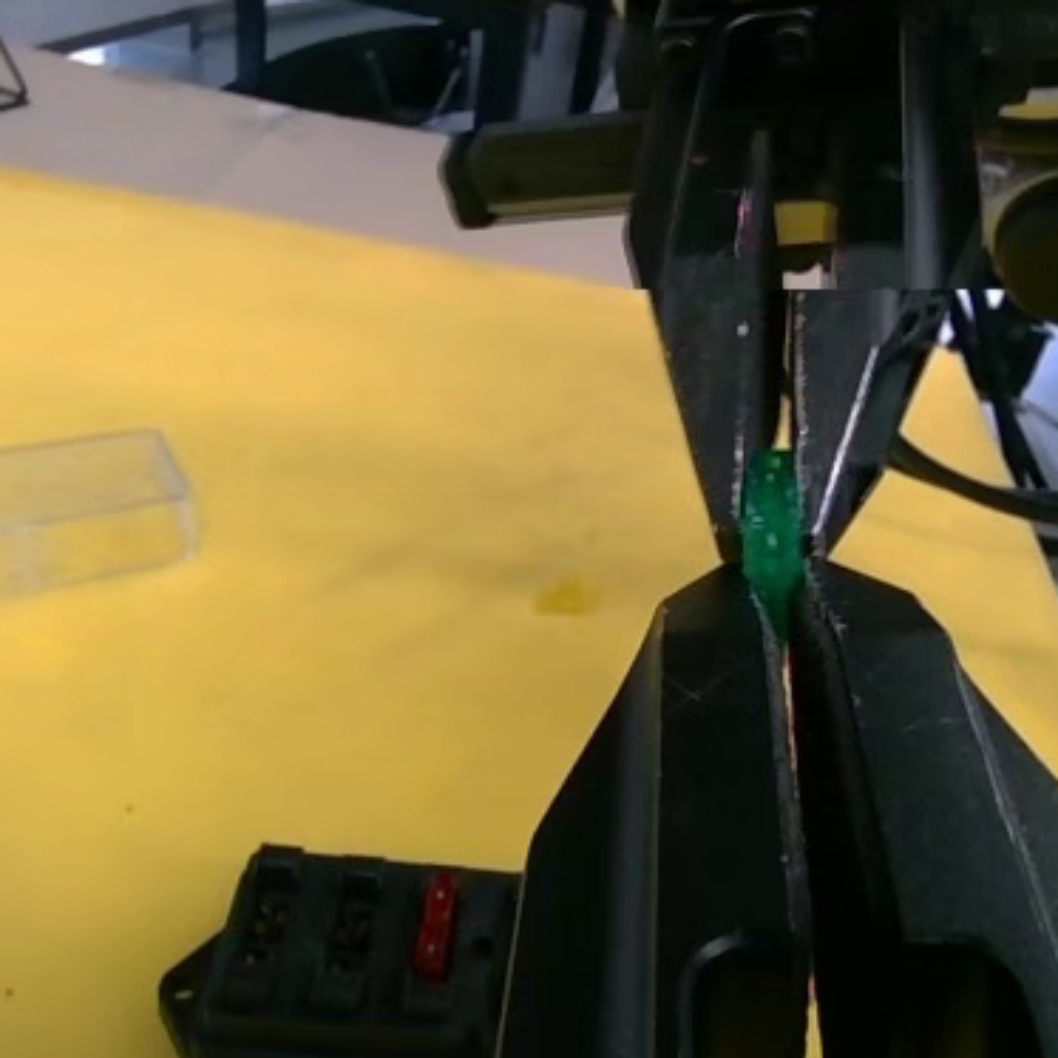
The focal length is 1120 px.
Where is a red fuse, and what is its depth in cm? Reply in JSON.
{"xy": [432, 951], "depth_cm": 19.5}
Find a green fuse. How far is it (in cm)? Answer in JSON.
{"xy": [767, 514], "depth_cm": 9.7}
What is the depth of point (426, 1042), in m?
0.18
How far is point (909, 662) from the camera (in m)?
0.08
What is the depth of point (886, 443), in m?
0.11
